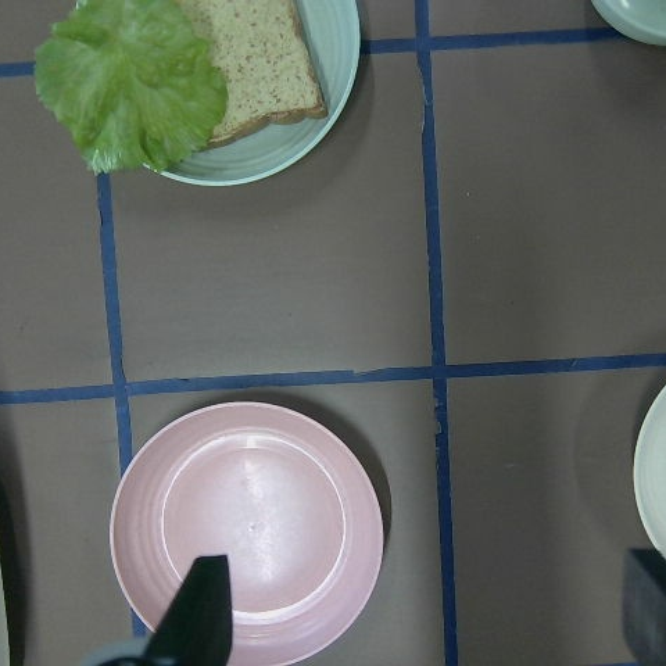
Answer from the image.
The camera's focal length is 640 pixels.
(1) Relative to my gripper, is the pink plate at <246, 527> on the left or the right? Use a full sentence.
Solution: Relative to the gripper, the pink plate at <246, 527> is on the left.
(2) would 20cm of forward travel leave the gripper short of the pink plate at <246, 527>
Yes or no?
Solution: Yes
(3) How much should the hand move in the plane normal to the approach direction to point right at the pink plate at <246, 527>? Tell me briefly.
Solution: Move 11.3cm left and 12.9cm down.
